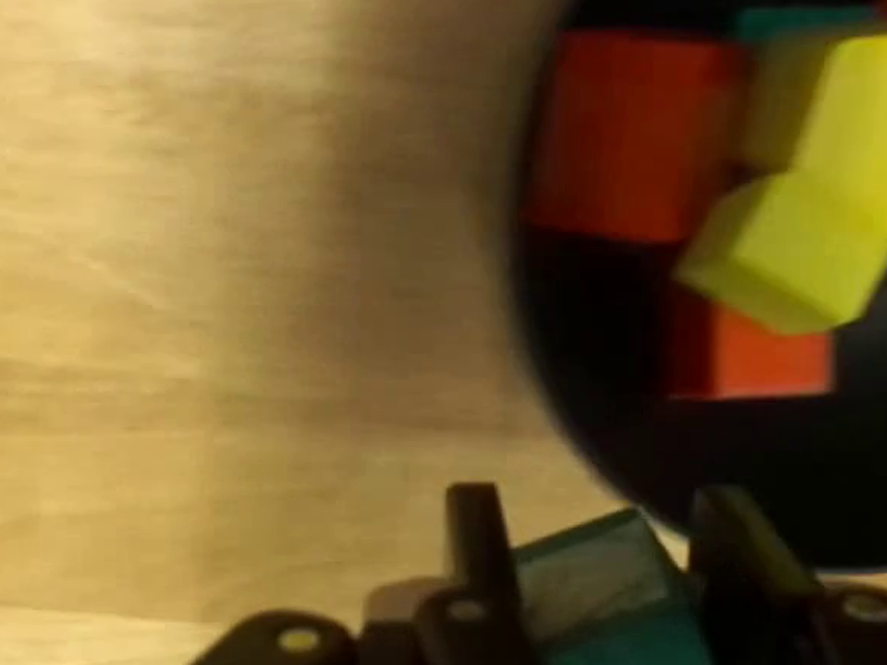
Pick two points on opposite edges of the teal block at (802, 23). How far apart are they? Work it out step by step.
True size ≈ 2.7 cm
Opposite edges: (734, 26), (870, 21)
Size in pixels = √((870 - 734)² + (26 - 21)²) = 136 px
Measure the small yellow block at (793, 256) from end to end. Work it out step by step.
True size ≈ 3.5 cm
Opposite edges: (714, 210), (868, 300)
Size in pixels = √((868 - 714)² + (300 - 210)²) = 178 px
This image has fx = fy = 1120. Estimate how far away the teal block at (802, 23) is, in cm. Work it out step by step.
Depth = focal length × true size / size in pixels = 1120 × 2.7 / 136 = 22.2 cm
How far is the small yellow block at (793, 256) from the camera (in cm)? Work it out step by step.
Depth = focal length × true size / size in pixels = 1120 × 3.5 / 178 = 22.0 cm
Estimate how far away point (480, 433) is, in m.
0.309
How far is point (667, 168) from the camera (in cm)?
23.2
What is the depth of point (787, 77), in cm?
22.1
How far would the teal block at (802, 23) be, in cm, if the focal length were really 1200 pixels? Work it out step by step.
Depth = focal length × true size / size in pixels = 1200 × 2.7 / 136 = 23.8 cm
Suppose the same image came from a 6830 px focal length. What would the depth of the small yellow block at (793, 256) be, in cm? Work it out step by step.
Depth = focal length × true size / size in pixels = 6830 × 3.5 / 178 = 134.3 cm
